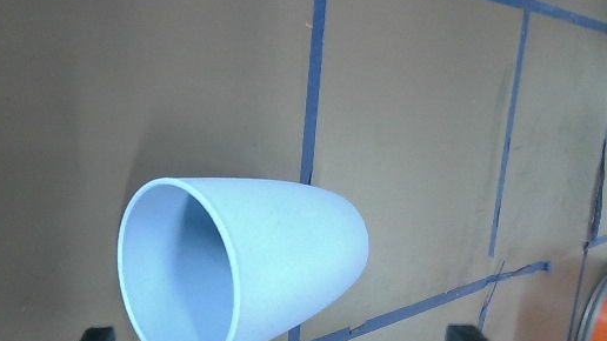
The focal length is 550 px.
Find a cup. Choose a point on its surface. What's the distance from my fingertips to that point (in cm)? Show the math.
Where the fingertips would meet: pixel (279, 339), depth ≈ 15.9 cm
Cup: pixel (279, 261), depth ≈ 20.8 cm
Forward = object depth - fingertip depth = 20.8 - 15.9 = 4.9 cm
Right of the fingertips ≈ 0.3 cm
Down from the fingertips ≈ -1.8 cm
Straight-line distance = sqrt(forward^2 + right^2 + down^2) = sqrt(4.9^2 + 0.3^2 + (-1.8)^2) = 5.2 cm
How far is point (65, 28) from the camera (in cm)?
21.4
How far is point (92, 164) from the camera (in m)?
0.232
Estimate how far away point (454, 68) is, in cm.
39.0
